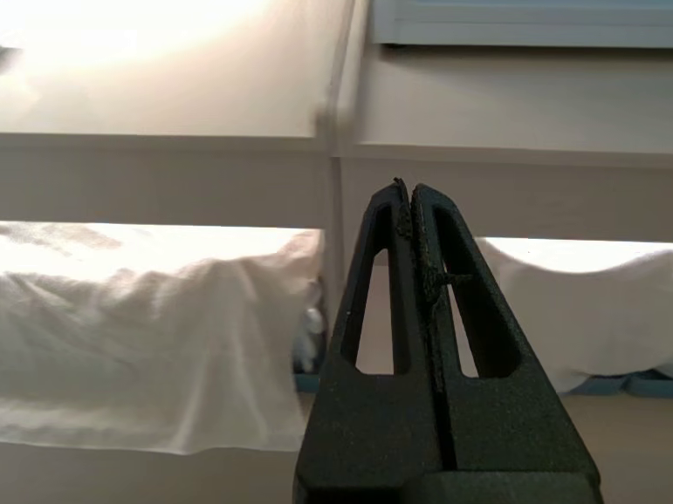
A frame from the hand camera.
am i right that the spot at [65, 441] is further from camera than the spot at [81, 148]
Yes
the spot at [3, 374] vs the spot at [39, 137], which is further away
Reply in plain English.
Of the spot at [3, 374] and the spot at [39, 137], the more remote from the camera is the spot at [3, 374].
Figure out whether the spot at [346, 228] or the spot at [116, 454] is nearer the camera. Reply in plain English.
From the camera's viewpoint, the closer of the spot at [116, 454] and the spot at [346, 228] is the spot at [346, 228].
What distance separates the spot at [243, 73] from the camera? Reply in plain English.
The depth of the spot at [243, 73] is 52.7 centimetres.
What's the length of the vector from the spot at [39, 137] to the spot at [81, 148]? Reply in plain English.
Between the spot at [39, 137] and the spot at [81, 148], the distance is 3.3 centimetres.
